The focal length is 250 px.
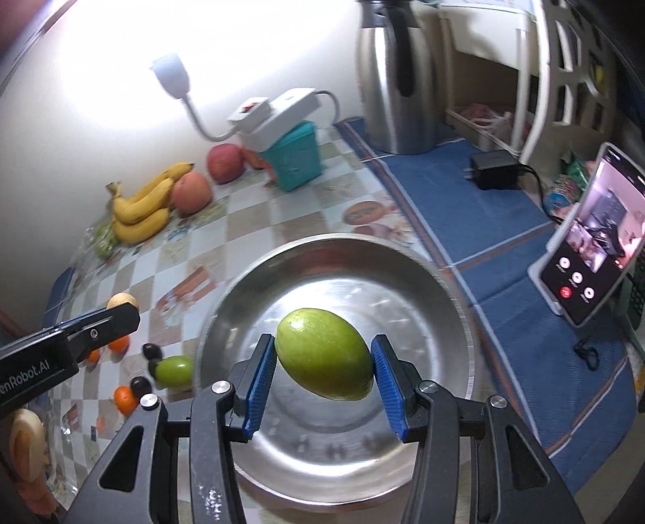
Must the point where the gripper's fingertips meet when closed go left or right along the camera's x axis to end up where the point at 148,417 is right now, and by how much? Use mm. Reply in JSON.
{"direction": "left", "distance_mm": 56}

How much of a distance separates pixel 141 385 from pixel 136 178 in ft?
1.505

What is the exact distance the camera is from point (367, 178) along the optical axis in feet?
1.051

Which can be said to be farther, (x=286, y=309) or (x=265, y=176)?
(x=265, y=176)

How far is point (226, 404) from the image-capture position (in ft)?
0.233

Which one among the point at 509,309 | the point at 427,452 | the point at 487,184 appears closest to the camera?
the point at 427,452

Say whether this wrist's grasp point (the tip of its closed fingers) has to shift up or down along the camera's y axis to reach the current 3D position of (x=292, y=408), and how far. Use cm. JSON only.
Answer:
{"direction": "down", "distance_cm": 7.4}

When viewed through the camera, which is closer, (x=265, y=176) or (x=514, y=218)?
(x=514, y=218)

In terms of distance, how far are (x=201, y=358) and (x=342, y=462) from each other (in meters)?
0.149

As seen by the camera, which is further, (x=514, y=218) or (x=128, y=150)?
(x=128, y=150)

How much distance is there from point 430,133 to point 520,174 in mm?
157

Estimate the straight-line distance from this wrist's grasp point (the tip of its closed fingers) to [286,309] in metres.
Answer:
0.115

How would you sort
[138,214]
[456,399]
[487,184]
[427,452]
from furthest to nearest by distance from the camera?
[138,214]
[487,184]
[456,399]
[427,452]

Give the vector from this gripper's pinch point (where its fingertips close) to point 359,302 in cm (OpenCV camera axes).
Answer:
(3.4, -1.3, 9.7)

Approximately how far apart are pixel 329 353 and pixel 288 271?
0.507 ft

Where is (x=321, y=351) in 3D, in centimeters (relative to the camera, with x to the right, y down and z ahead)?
(0.0, 3.1, 10.0)

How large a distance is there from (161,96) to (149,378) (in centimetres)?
49.6

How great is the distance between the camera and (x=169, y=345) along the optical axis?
0.811 ft

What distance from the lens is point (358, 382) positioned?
10.1 centimetres

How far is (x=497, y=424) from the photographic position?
0.052 metres

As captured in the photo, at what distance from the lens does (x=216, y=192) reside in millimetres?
404

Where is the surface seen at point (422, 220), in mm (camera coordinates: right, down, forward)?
(116, -65, 262)

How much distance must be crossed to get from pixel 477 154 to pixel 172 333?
46.3 centimetres

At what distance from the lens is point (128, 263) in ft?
1.178

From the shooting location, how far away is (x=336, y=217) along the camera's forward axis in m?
0.292

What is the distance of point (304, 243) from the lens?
0.779 ft

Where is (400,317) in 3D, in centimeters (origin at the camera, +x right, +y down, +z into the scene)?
(7.0, 3.6, 20.8)
